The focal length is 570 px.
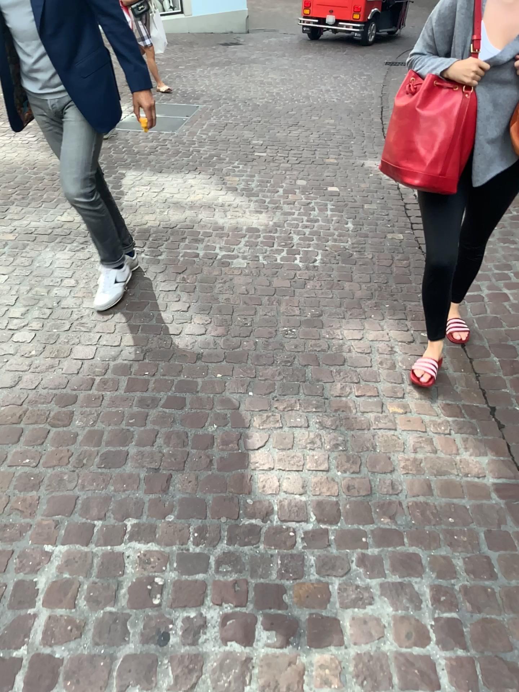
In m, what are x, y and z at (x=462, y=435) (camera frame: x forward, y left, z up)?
(2.09, -0.74, -0.35)

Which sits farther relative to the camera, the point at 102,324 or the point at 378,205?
the point at 378,205

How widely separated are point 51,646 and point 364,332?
178cm

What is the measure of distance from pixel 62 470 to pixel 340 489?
3.02 ft

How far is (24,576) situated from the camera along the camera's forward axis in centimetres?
159

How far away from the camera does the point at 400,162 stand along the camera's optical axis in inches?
75.4

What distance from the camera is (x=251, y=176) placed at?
4.50 meters

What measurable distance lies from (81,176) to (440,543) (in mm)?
2062

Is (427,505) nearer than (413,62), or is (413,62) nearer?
(427,505)

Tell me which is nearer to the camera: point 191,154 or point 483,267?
point 483,267

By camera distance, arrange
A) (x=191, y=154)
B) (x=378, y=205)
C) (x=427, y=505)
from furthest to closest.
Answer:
1. (x=191, y=154)
2. (x=378, y=205)
3. (x=427, y=505)

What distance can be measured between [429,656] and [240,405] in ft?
3.49

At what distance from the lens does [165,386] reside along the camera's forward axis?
90.3 inches

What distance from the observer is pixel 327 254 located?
11.1ft

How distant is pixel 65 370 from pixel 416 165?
5.14ft

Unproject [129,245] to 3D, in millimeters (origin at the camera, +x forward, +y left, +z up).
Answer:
(2998, 672, 483)

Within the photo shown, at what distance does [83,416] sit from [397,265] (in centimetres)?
197

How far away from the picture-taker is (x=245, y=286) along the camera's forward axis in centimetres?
301

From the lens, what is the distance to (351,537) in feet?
5.61

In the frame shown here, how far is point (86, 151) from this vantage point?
2.49m

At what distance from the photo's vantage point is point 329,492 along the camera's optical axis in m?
1.86

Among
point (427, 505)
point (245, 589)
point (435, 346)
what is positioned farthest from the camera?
point (435, 346)

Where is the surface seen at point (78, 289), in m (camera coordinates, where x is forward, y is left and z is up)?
(2.95, 0.92, 0.25)
